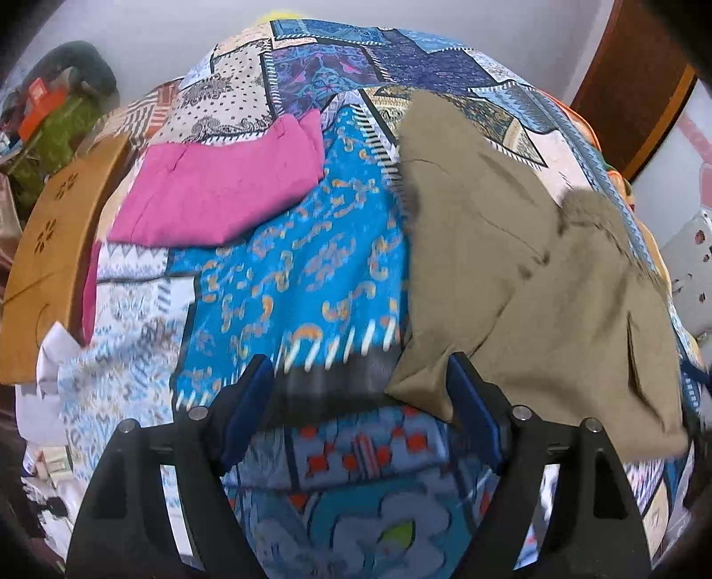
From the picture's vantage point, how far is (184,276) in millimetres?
221

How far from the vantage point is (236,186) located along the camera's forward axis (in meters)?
0.253

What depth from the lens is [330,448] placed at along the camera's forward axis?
101 mm

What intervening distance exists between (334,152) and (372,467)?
9.24 inches

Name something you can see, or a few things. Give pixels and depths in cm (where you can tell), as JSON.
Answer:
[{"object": "folded pink garment", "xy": [214, 196], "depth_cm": 24.6}, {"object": "patterned patchwork bedspread", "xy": [294, 276], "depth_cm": 16.3}, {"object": "wooden board", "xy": [58, 267]}]

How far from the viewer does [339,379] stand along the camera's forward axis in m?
0.117

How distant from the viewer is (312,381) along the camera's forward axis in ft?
0.393

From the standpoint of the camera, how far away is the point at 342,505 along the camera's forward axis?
0.086m

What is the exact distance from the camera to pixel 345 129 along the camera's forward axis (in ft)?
0.775

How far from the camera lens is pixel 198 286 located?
22.0 cm

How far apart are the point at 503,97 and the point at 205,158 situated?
1.585ft

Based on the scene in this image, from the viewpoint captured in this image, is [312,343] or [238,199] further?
[238,199]

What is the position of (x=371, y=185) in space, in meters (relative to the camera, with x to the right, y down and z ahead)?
(0.011, -0.076, 0.197)

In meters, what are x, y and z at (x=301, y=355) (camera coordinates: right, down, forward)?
(-0.027, 0.033, 0.128)

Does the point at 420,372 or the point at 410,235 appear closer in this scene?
the point at 420,372

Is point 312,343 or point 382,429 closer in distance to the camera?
point 382,429

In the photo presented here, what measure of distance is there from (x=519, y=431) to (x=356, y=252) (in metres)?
0.124

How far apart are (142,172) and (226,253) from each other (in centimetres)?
19.9
